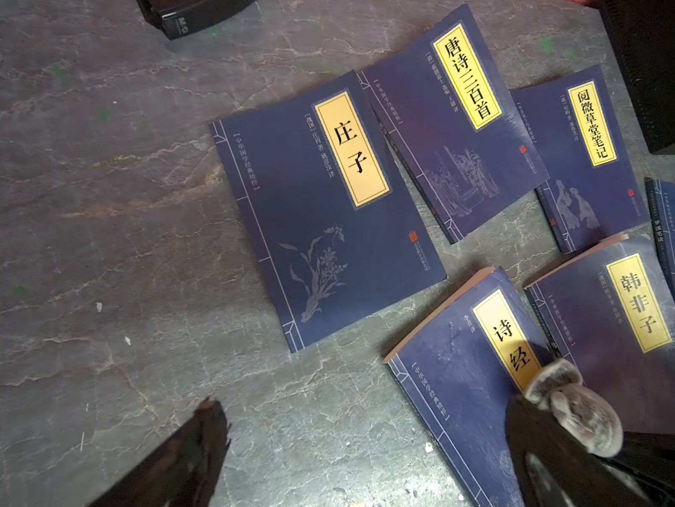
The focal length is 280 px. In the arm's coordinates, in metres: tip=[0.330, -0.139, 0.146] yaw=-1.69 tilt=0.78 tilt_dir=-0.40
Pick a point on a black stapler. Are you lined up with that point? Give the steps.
Black stapler: pixel (179, 18)
Going straight down, the gripper lands at: (321, 370)
Gap right in the picture ≈ -0.129 m
Gap up in the picture ≈ 0.264 m
Picture right, in the arm's axes = (cos(yaw), sin(yaw)) = (cos(-1.69), sin(-1.69)) = (-0.119, -0.993)
Picture up, in the arm's axes = (-sin(yaw), cos(yaw)) = (0.993, -0.119)
Move = gap right × picture right + gap up × picture up = -0.129 × (-0.119, -0.993) + 0.264 × (0.993, -0.119) = (0.278, 0.097) m
New position = tip + move = (0.330, -0.139) + (0.278, 0.097) = (0.608, -0.042) m
Distance to move = √(0.278² + 0.097²) = 0.294 m
Lined up (within 0.02 m)? 0.294 ≥ 0.02, so no
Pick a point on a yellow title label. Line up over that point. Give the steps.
Yellow title label: pixel (452, 46)
Going straight down, the gripper lands at: (321, 370)
Gap right in the picture ≈ 0.117 m
Gap up in the picture ≈ 0.286 m
Picture right, in the arm's axes = (cos(yaw), sin(yaw)) = (cos(-1.69), sin(-1.69)) = (-0.119, -0.993)
Picture up, in the arm's axes = (-sin(yaw), cos(yaw)) = (0.993, -0.119)
Move = gap right × picture right + gap up × picture up = 0.117 × (-0.119, -0.993) + 0.286 × (0.993, -0.119) = (0.270, -0.150) m
New position = tip + move = (0.330, -0.139) + (0.270, -0.150) = (0.600, -0.289) m
Distance to move = √(0.270² + (-0.150)²) = 0.309 m
Lined up before the move (within 0.02 m)? 0.309 ≥ 0.02, so no
